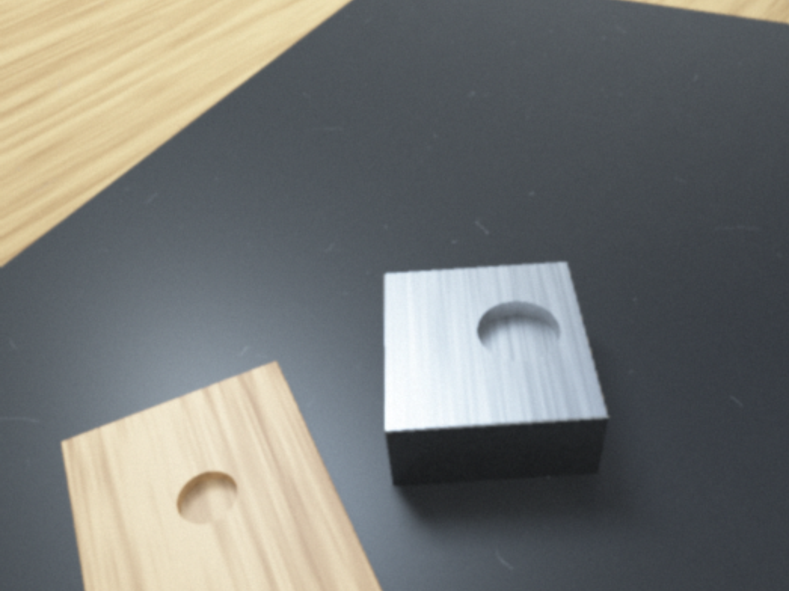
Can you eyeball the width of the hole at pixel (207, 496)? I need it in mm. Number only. 19
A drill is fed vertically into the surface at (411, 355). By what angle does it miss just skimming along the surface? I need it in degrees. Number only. 90
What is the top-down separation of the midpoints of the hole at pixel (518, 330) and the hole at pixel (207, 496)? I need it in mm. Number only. 109
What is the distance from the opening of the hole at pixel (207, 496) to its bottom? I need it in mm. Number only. 5
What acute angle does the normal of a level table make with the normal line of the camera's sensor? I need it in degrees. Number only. 46
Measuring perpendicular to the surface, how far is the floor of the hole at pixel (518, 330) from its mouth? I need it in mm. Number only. 7
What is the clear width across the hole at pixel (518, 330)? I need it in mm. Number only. 27
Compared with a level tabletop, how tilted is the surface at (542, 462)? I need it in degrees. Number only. 90
